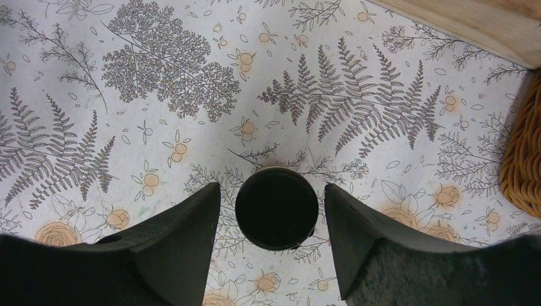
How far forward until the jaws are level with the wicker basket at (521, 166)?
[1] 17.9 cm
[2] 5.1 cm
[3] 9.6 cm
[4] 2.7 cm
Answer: 2
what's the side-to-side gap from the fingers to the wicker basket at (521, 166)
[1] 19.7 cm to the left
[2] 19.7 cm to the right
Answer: 2
